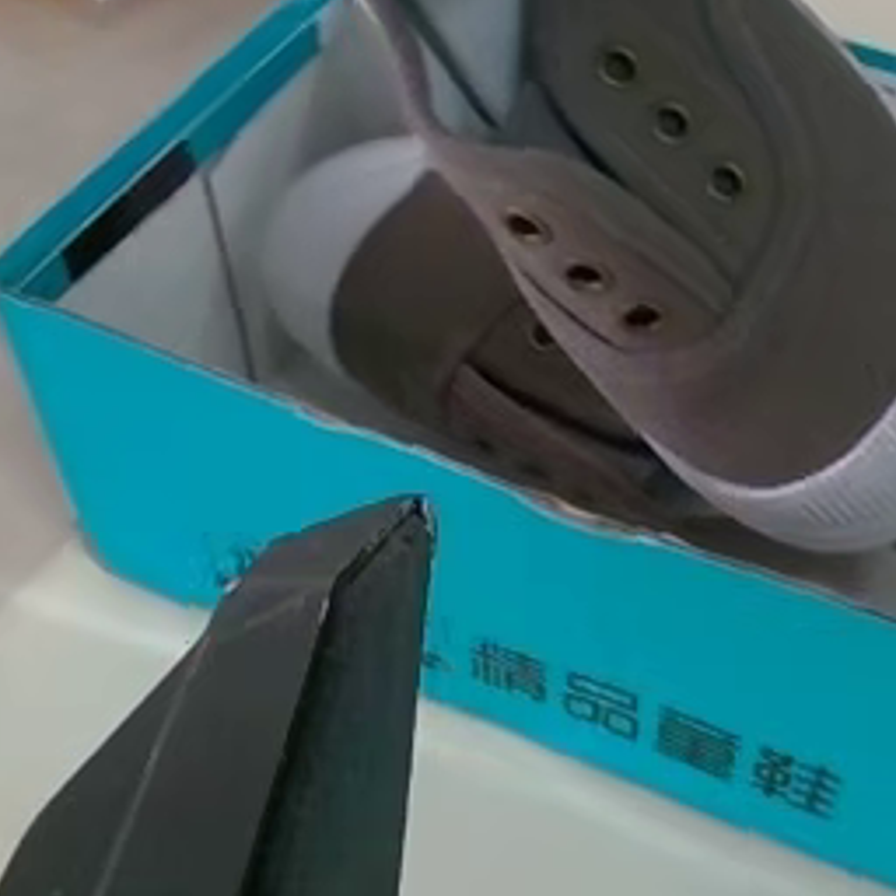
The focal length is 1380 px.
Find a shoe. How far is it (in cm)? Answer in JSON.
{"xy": [701, 197], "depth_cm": 20.1}
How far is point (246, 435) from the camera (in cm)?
22.5
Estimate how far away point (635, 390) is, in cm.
22.2
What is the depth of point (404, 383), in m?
0.274
